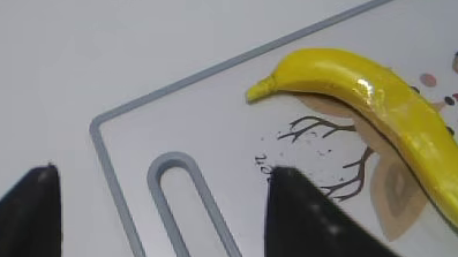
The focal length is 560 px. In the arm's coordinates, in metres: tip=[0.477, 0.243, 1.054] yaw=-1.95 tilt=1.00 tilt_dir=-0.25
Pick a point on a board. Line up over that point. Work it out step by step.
Board: pixel (444, 30)
Spot straight below the gripper: below the picture
Gap right in the picture ≈ 0.182 m
Gap up in the picture ≈ 0.246 m
Picture right, in the arm's axes = (cos(yaw), sin(yaw)) = (cos(-1.95), sin(-1.95)) = (-0.370, -0.929)
Picture up, in the arm's axes = (-sin(yaw), cos(yaw)) = (0.929, -0.370)
Move = gap right × picture right + gap up × picture up = 0.182 × (-0.370, -0.929) + 0.246 × (0.929, -0.370) = (0.161, -0.260) m
Goal = tip + move = (0.477, 0.243) + (0.161, -0.260) = (0.638, -0.017) m
Length of the move = √(0.161² + (-0.260)²) = 0.306 m
Lined up to begin with (within 0.02 m)? 0.306 ≥ 0.02, so no
